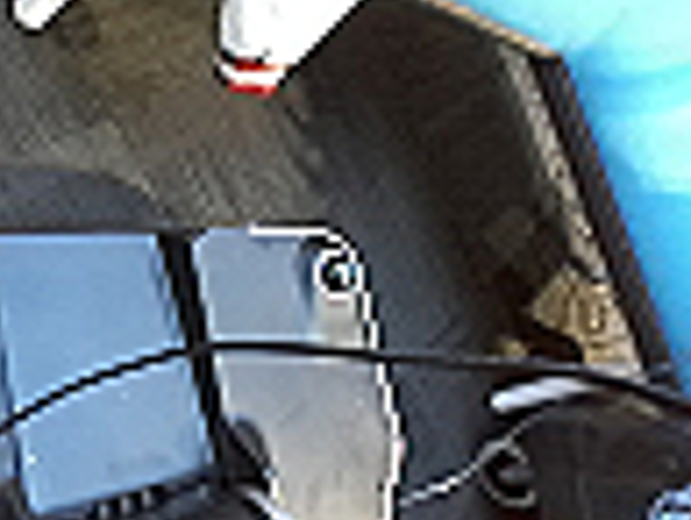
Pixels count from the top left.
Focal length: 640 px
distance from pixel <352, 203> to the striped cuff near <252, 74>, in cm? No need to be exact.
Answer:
My estimate is 48 centimeters.
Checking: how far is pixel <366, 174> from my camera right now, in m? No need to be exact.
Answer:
Estimated at 1.23 meters.
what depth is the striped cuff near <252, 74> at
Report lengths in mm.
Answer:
Depth: 738 millimeters.
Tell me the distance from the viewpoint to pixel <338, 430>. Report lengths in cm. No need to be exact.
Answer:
Somewhere near 67 centimeters.
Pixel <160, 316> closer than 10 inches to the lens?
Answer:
no
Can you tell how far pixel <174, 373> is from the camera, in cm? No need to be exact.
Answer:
Approximately 58 centimeters.
